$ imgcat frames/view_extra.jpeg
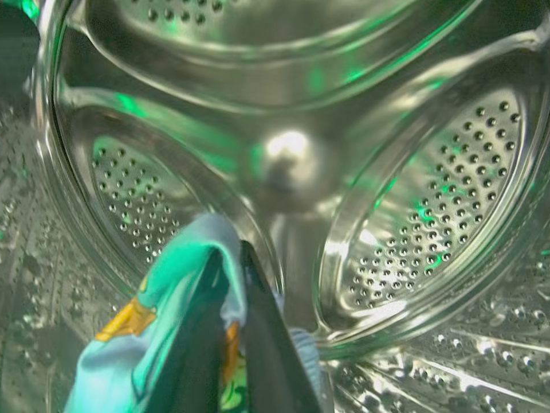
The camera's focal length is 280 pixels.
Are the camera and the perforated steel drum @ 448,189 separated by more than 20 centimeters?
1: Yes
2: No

1

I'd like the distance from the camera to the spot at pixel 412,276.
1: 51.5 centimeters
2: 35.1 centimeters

2

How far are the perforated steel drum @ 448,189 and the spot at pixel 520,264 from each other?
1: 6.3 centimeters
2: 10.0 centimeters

2

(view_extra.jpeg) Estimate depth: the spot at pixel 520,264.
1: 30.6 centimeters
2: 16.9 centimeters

1

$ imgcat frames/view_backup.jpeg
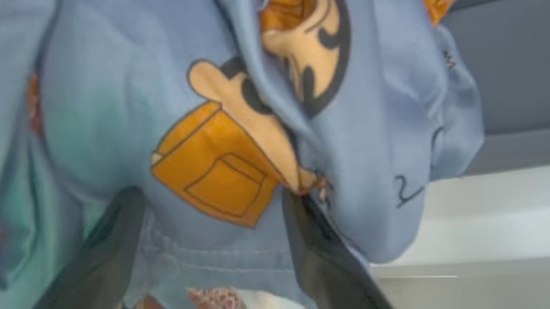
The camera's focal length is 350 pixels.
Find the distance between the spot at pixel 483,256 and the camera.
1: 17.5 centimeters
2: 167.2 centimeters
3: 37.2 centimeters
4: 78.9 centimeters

1

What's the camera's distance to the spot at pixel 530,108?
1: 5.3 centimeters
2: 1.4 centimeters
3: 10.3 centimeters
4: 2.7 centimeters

3

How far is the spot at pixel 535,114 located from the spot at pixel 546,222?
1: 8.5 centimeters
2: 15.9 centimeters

1

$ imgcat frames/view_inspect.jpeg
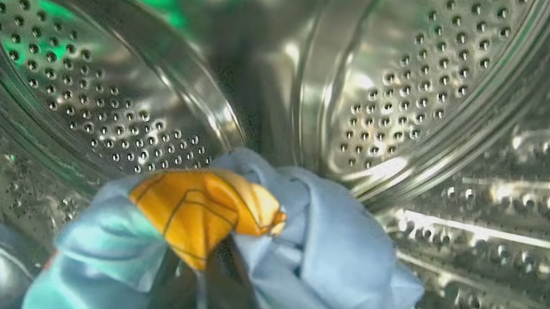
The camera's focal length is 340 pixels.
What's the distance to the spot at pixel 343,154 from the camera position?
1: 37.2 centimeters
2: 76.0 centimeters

1

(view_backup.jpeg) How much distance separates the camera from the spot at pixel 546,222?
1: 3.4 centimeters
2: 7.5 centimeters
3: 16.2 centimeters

3

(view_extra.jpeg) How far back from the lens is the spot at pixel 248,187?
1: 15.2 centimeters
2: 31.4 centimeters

2

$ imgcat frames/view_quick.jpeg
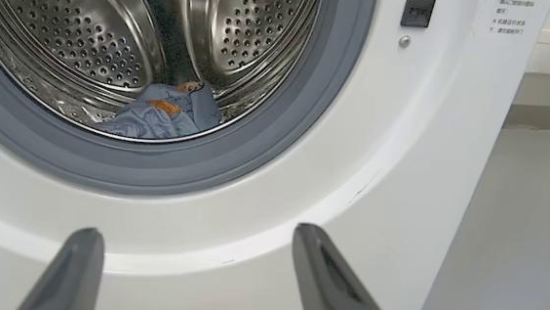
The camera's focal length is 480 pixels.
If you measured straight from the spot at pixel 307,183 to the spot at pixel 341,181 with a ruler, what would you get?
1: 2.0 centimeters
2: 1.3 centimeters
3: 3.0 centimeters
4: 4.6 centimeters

3

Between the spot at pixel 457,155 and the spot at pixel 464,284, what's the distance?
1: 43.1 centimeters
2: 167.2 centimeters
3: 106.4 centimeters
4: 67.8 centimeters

1

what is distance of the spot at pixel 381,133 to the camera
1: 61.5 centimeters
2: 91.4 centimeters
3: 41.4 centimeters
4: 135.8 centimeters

3

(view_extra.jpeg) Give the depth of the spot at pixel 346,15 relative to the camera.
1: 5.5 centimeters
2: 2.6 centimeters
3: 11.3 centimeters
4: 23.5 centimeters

4

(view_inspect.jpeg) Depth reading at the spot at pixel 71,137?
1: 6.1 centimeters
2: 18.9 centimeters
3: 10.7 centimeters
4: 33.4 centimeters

4

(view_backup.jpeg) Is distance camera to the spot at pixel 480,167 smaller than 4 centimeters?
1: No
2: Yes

1

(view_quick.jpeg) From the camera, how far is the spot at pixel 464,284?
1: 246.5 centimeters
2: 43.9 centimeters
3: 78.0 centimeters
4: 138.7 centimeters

3

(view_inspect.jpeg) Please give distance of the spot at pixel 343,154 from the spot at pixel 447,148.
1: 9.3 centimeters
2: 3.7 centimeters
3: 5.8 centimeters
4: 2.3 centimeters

1

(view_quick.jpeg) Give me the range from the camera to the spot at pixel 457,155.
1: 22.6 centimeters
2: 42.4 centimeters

2

